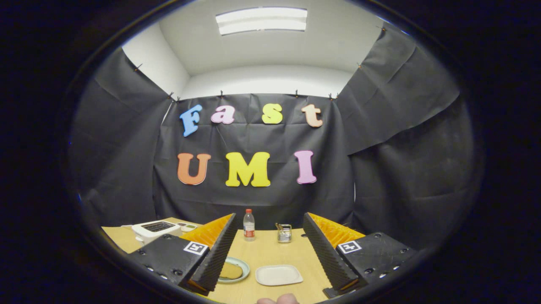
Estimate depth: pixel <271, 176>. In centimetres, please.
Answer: 106.2 cm
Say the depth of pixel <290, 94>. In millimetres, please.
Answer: 1304 mm
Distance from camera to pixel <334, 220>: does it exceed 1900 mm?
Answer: no
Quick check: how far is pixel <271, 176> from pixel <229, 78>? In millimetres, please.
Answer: 1649 mm
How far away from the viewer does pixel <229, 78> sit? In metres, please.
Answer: 1.567 m
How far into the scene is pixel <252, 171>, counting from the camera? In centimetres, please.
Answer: 105.9 cm
